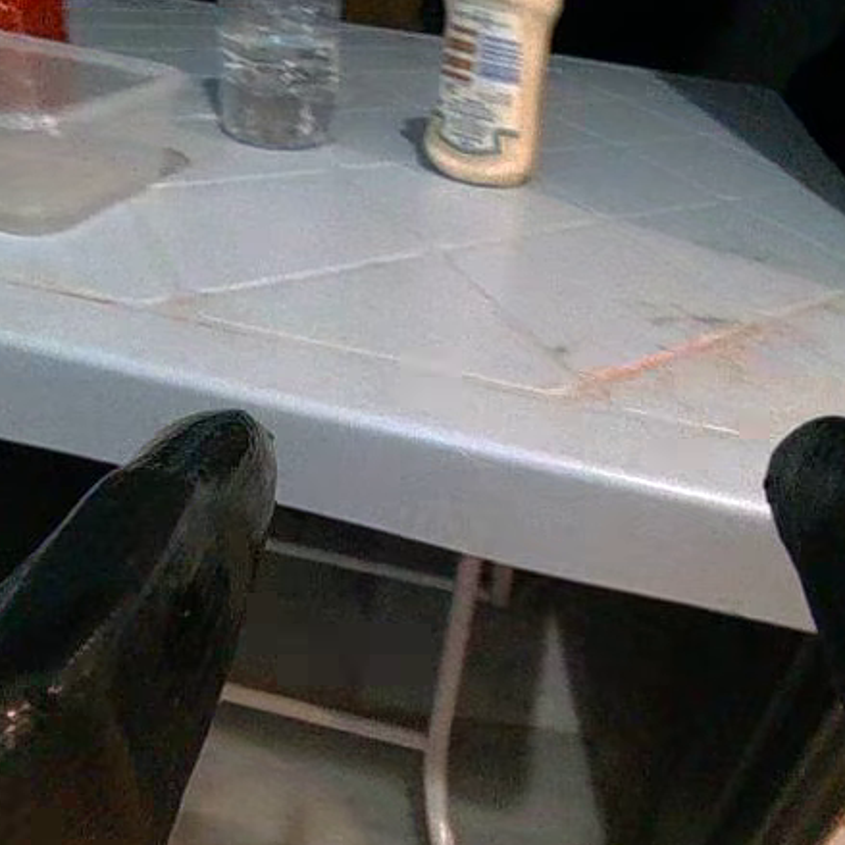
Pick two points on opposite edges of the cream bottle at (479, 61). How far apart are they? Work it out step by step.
True size ≈ 5.2 cm
Edge pixels: (441, 56), (546, 70)
Size in the image = sqrt((546 - 441)^2 + (70 - 56)^2) = 106 px
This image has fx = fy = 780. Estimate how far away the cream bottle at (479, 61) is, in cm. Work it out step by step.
Distance from the camera = focal length * true size / size in the image = 780 * 5.2 / 106 = 38.3 cm
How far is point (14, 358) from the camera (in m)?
0.235
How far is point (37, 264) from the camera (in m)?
0.271
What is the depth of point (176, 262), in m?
0.284
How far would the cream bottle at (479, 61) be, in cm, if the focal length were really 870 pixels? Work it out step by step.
Distance from the camera = focal length * true size / size in the image = 870 * 5.2 / 106 = 42.7 cm
